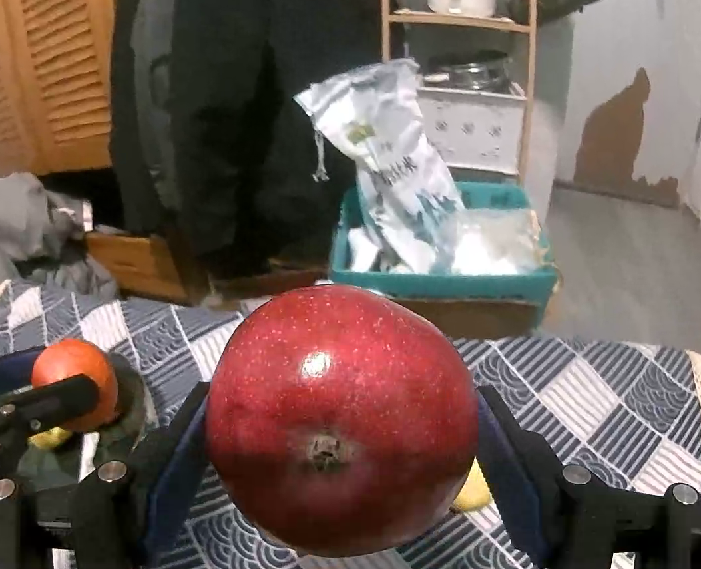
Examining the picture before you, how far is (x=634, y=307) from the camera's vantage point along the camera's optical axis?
3.307 feet

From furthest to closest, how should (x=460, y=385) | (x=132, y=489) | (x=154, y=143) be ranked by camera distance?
(x=154, y=143), (x=460, y=385), (x=132, y=489)

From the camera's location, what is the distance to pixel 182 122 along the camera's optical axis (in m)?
0.588

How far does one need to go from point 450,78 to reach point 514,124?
190 millimetres

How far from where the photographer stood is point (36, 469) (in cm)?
33.4

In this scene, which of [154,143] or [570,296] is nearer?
[154,143]

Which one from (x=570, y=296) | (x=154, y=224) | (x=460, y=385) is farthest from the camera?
(x=570, y=296)

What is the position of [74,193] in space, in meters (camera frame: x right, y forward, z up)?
(-0.820, 1.002, 0.271)

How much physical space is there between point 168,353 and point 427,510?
1.488ft

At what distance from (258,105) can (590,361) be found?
615 mm

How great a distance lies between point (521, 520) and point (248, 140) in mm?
698

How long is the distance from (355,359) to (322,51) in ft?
2.190

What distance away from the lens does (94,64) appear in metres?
0.655

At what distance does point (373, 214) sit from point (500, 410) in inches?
23.02

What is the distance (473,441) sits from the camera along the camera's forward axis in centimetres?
8.9

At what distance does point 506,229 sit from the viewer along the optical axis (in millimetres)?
602

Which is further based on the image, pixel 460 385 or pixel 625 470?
pixel 625 470

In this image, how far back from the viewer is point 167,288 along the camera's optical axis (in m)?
1.026

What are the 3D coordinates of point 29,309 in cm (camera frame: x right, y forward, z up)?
(-53.1, 52.9, -4.2)

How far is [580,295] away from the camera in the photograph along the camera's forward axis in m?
1.071

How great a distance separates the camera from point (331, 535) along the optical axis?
7.7 cm

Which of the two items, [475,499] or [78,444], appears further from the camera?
[78,444]

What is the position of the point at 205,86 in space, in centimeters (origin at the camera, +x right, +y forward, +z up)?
(-22.6, 56.4, 31.0)
